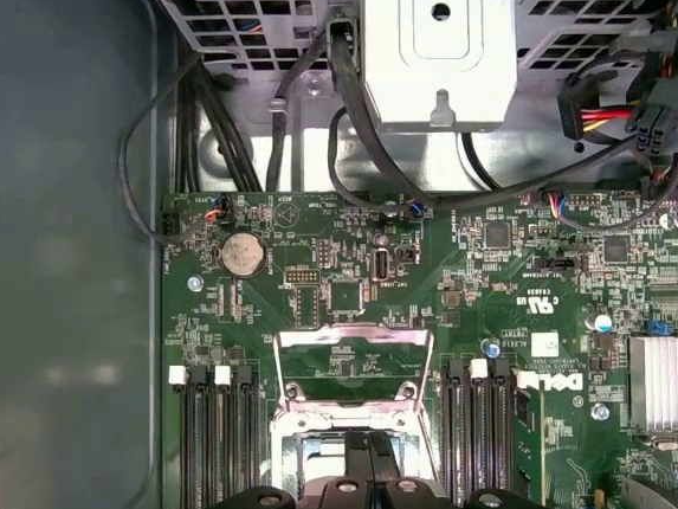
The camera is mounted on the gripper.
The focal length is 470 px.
[request] how far away is point 446,262 from the camera in this shot
Reply in plain English.
[reply] About 22.7 cm.
[request] Where in the image do you see the cpu cover, and how far from the camera (in centimetres)?
[reply] 352,335, 22.4 cm
[request] what depth is point 114,506 at
Reply in plain English.
[reply] The depth is 18.2 cm.
